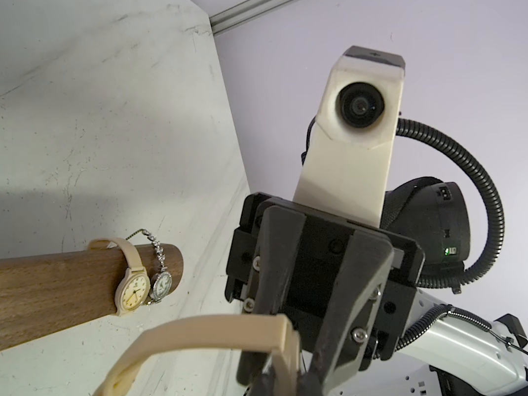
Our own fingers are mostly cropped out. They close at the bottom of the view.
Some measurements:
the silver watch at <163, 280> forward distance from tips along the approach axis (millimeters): 190
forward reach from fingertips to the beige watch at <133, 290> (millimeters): 157
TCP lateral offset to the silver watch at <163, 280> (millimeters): left: 120
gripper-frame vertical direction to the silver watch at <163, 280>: down
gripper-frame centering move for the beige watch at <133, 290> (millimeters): left: 131, down: 100
